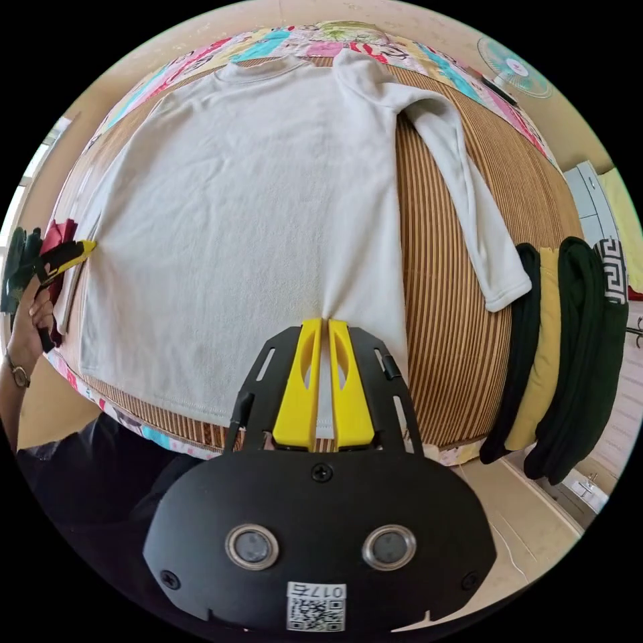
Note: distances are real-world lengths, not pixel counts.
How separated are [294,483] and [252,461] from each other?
1.4 cm

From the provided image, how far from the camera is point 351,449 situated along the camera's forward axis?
2.29 inches

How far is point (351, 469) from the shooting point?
0.04 m

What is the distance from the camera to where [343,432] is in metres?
0.06

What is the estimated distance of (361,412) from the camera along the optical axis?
0.07 m

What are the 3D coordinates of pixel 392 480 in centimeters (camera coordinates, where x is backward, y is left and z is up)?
(-4.1, -2.1, -4.4)

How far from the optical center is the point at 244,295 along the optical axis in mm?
142

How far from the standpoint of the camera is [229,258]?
0.455 feet

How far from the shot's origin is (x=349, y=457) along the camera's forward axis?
1.90 inches

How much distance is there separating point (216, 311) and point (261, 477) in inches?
5.19

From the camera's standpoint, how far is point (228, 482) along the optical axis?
1.56 inches

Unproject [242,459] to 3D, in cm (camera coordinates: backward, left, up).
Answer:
(-4.7, 2.3, -4.0)

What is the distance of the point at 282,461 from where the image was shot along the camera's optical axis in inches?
1.86

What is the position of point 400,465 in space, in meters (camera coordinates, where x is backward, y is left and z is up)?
(-0.045, -0.025, -0.041)
